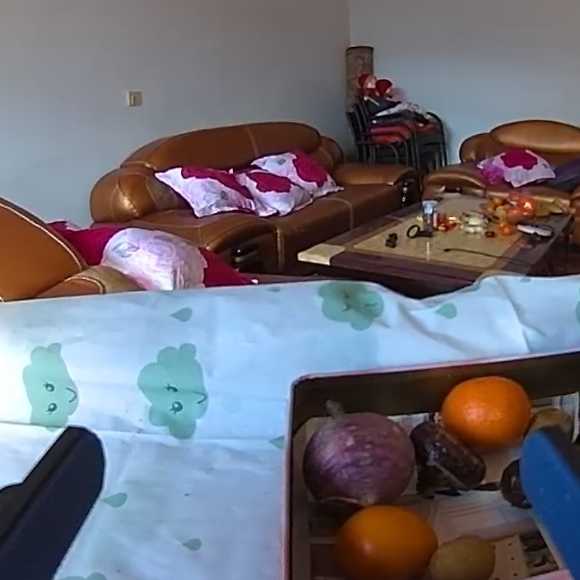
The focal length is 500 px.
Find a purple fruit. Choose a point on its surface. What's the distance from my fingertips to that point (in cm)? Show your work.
Where the fingertips would meet: at (308, 419), depth ~ 13.1 cm
Purple fruit: at (359, 458), depth ~ 20.6 cm
Ahead = object depth - fingertip depth = 20.6 - 13.1 = 7.5 cm
Right of the fingertips ~ 2.1 cm
Down from the fingertips ~ 3.8 cm
Straight-line distance = sqrt(ahead**2 + right**2 + down**2) = sqrt(7.5**2 + 2.1**2 + 3.8**2) = 8.7 cm
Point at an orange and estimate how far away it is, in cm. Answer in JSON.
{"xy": [382, 544], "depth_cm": 17.4}
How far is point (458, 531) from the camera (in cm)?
20.6
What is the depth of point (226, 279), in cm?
154.2
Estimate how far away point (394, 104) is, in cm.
406.8
